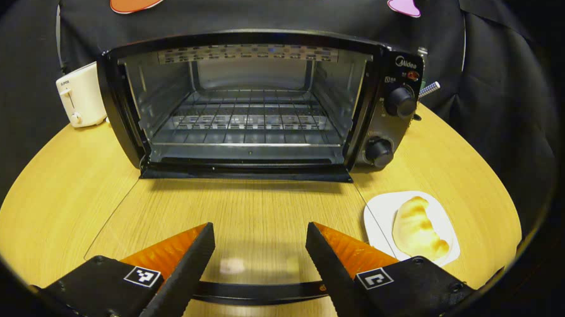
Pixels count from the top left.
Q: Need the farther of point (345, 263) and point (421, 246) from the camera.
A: point (421, 246)
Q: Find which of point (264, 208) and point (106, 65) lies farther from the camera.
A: point (264, 208)
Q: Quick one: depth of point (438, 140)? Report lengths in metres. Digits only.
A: 0.363
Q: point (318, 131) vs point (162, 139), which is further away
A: point (318, 131)
